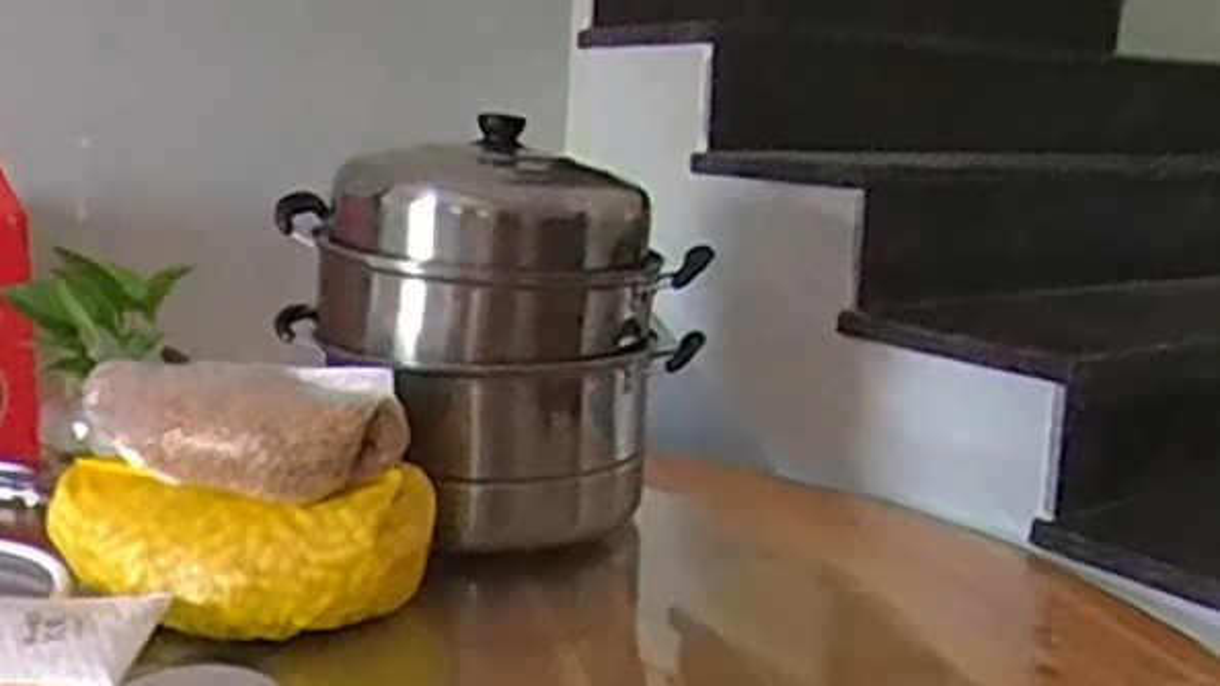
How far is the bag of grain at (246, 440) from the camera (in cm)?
87.4
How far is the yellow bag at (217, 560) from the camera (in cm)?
86.6
